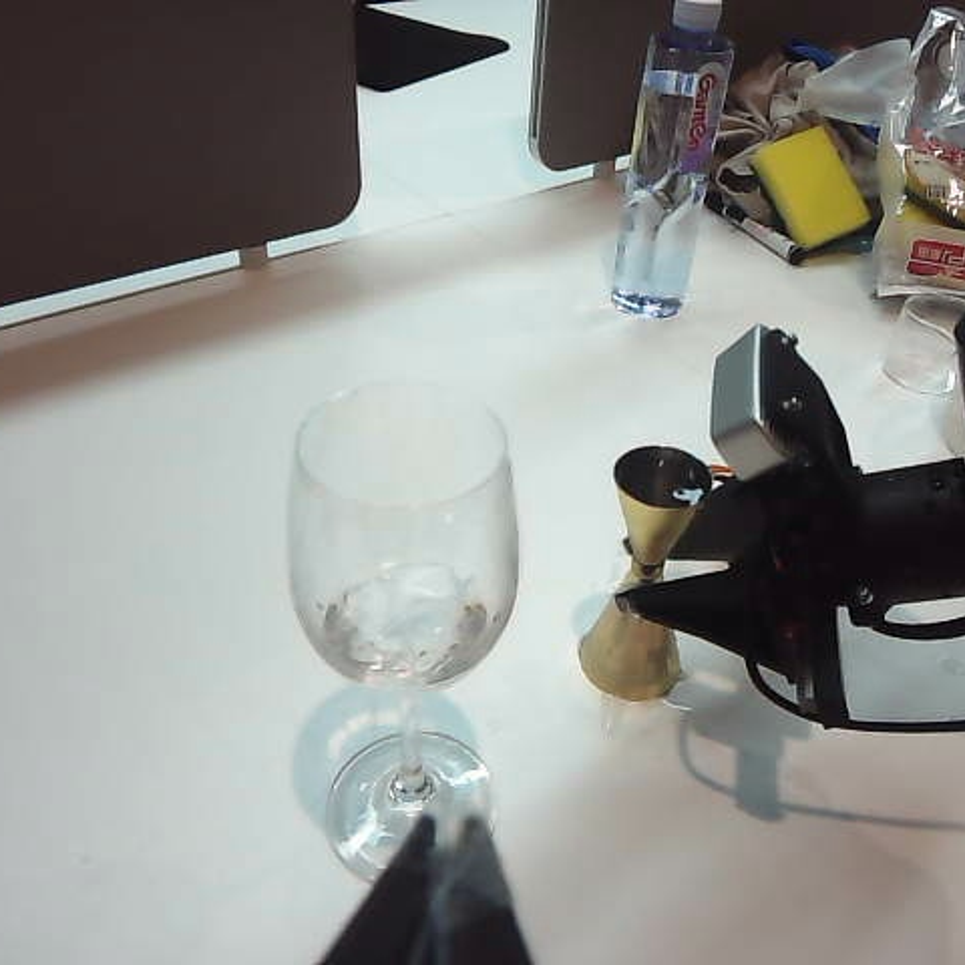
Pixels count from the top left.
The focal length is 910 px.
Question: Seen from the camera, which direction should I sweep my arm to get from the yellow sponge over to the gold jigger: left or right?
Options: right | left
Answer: left

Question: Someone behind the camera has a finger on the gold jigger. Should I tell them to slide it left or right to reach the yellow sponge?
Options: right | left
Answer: right

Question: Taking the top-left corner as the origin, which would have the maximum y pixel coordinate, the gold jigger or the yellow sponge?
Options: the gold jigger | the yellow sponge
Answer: the gold jigger

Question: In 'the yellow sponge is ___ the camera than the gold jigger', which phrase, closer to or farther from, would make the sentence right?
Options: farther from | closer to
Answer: farther from

